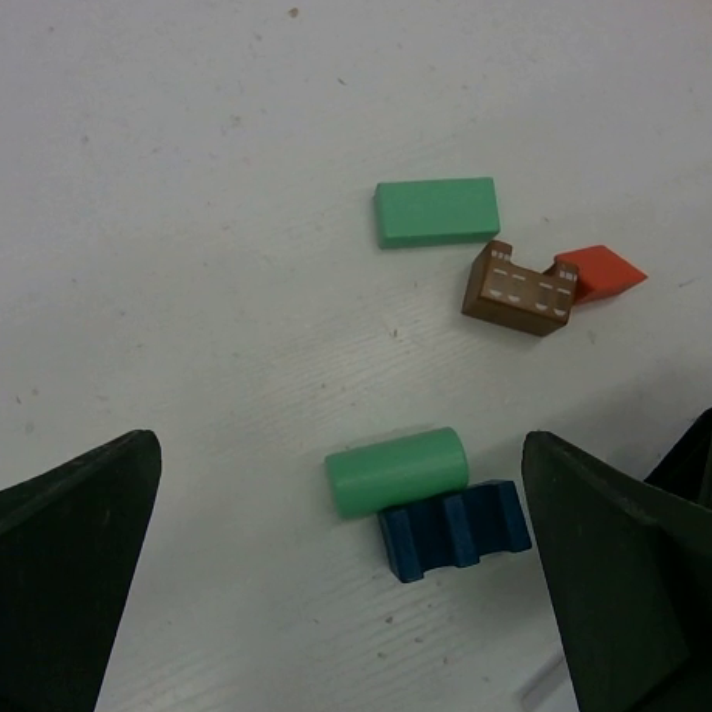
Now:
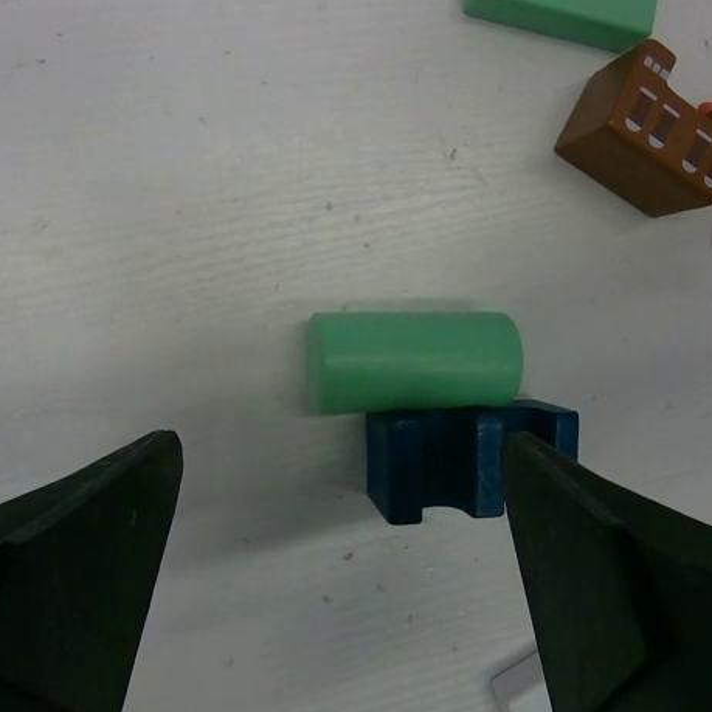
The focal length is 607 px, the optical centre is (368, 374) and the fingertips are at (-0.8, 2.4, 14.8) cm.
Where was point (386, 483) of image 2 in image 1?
[394, 555]
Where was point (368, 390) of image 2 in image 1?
[369, 497]
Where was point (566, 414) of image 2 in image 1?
[506, 484]
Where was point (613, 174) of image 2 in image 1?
[502, 319]
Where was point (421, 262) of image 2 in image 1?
[390, 406]
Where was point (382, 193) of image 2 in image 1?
[355, 368]
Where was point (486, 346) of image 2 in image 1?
[438, 452]
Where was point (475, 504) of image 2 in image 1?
[458, 559]
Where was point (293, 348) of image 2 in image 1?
[320, 482]
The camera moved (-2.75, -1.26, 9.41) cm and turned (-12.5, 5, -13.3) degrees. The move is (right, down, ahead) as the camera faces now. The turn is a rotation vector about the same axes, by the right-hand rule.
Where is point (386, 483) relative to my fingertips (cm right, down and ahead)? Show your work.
In image 1: (394, 555)
Lens distortion: small
With the camera's turn undone = (394, 555) rotated by (12.5, -5, 13.3) degrees = (315, 414)
Parallax in x = 315 − 386 = -71 px
Pixels from centre = 315 − 368 = -53 px
Depth = (focal length × move right − pixels from centre × move ahead) ÷ parallax = (607 × (-2.75) − (-53) × 9.41) ÷ (-71) = (-1669.25 − (-498.73)) ÷ (-71) = -1170.52 ÷ (-71) = 16.5 cm
Right of the camera = (x − centre x) × depth ÷ focal length = (386 − 368) × 16.5 ÷ 607 = 0.5 cm
Down from the camera = (y − centre y) × depth ÷ focal length = (483 − 374) × 16.5 ÷ 607 = 3.0 cm
From the fingertips = (right, down, depth) − fingertips = (0.5, 3.0, 16.5) − (-0.8, 2.4, 14.8) = (1.3, 0.6, 1.7) cm
Is that point where the fingertips would close? maybe
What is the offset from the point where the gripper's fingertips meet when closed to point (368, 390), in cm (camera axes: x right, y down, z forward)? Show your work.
In image 1: (369, 497)
Lens distortion: small
With the camera's turn undone = (369, 497) rotated by (12.5, -5, 13.3) degrees = (304, 355)
Parallax in x = 304 − 368 = -64 px
Pixels from centre = 304 − 368 = -64 px
Depth = (focal length × move right − pixels from centre × move ahead) ÷ parallax = (607 × (-2.75) − (-64) × 9.41) ÷ (-64) = (-1669.25 − (-602.24)) ÷ (-64) = -1067.01 ÷ (-64) = 16.7 cm
Right of the camera = (x − centre x) × depth ÷ focal length = (368 − 368) × 16.7 ÷ 607 = 0.0 cm
Down from the camera = (y − centre y) × depth ÷ focal length = (390 − 374) × 16.7 ÷ 607 = 0.4 cm
From the fingertips = (right, down, depth) − fingertips = (0.0, 0.4, 16.7) − (-0.8, 2.4, 14.8) = (0.8, -2.0, 1.9) cm
Is that point where the fingertips would close? no
